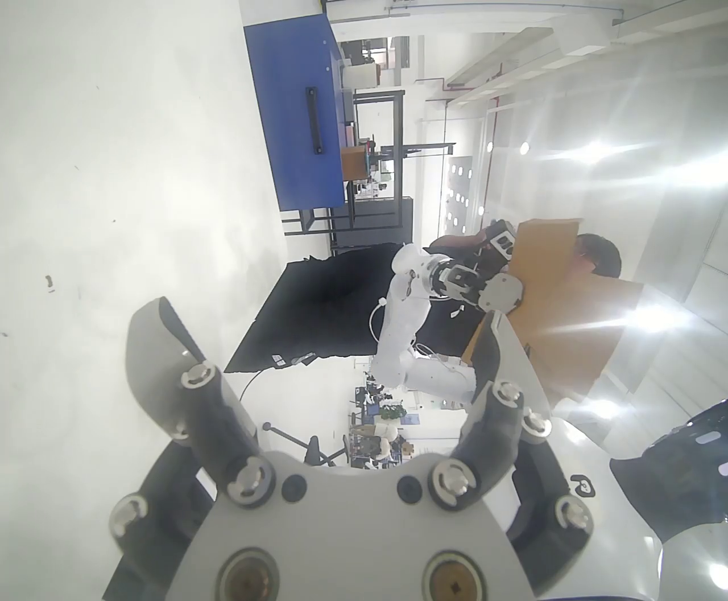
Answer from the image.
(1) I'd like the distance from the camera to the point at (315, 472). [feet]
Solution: 0.2 feet.
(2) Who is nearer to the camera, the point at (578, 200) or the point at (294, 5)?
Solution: The point at (294, 5).
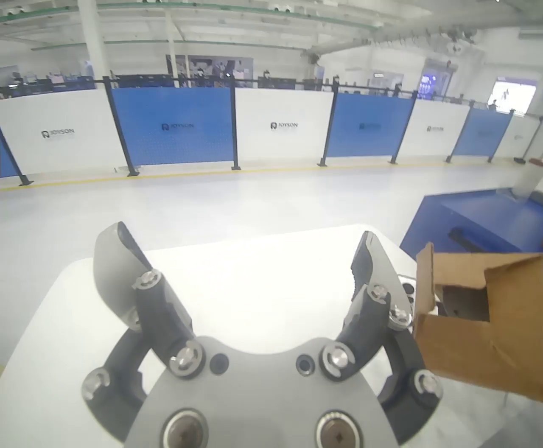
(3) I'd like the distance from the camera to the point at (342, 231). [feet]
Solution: 2.4 feet.
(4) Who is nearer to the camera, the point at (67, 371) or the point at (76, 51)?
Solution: The point at (67, 371).
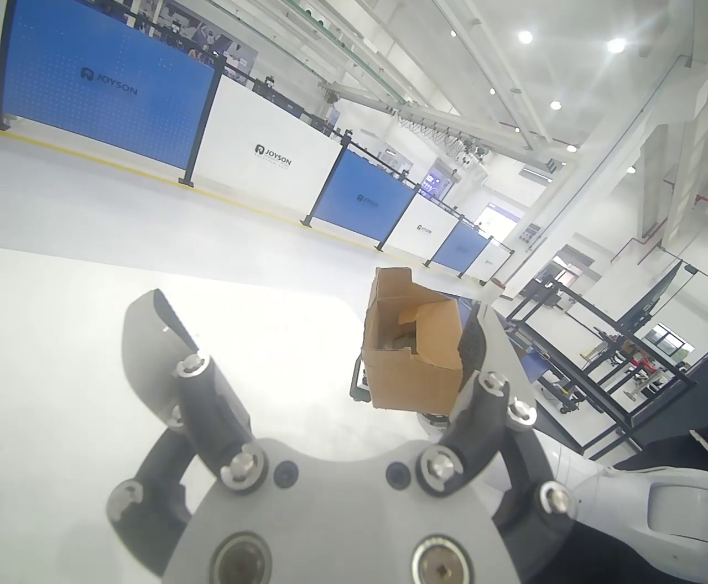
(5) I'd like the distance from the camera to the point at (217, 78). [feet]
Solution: 7.4 feet.
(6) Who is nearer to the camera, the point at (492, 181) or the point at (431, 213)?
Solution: The point at (431, 213).
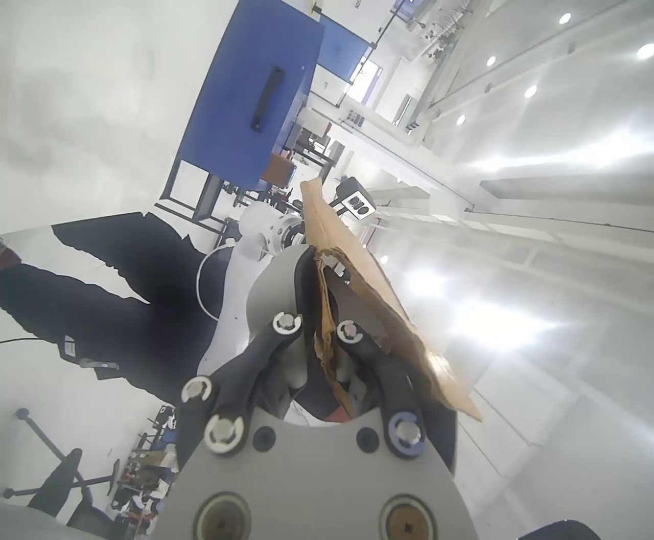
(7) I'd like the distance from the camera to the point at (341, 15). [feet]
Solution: 11.3 feet.
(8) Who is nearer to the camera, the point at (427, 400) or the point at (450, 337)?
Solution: The point at (427, 400).
